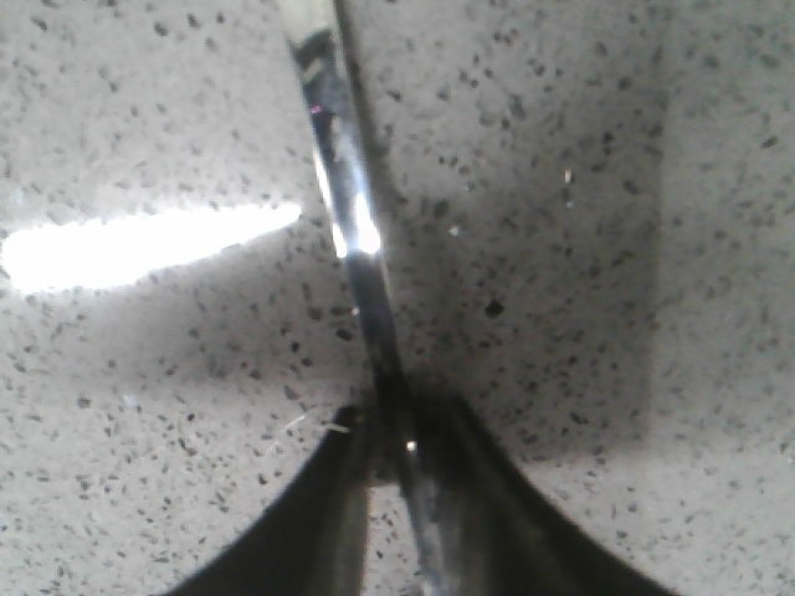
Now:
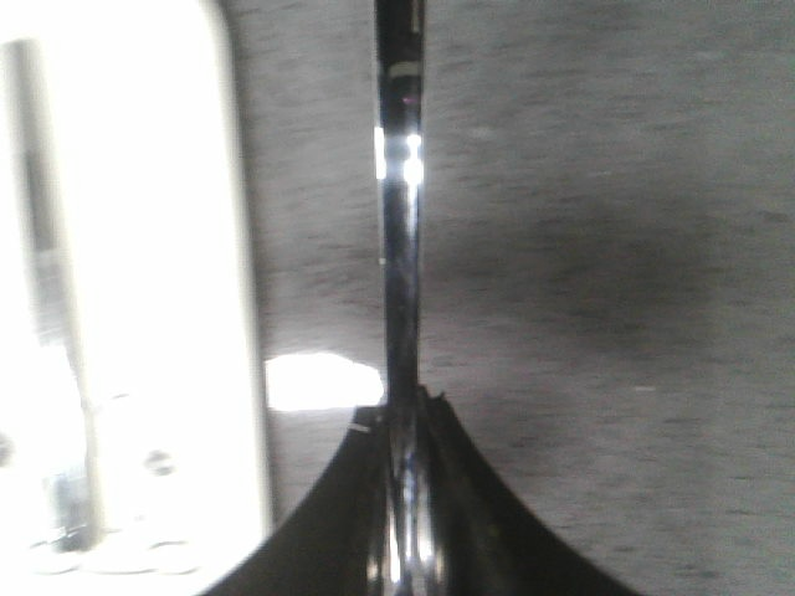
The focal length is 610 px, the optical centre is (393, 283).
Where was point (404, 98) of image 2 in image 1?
moved
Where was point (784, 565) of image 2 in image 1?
out of view
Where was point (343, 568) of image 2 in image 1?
on the gripper
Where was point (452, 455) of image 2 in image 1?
on the gripper
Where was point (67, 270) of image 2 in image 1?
out of view
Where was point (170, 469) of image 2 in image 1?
out of view
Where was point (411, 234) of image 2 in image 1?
moved
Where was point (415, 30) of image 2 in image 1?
moved
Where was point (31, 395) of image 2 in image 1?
out of view
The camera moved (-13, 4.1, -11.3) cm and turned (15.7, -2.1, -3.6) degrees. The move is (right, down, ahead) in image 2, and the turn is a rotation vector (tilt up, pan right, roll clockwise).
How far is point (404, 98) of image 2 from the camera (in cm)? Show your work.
Match in image 1: it moved, so can't triangulate
Estimated depth ~ 10.2 cm
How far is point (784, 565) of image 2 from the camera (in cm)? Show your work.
Match in image 1: out of view, so can't triangulate
Estimated depth ~ 23.2 cm
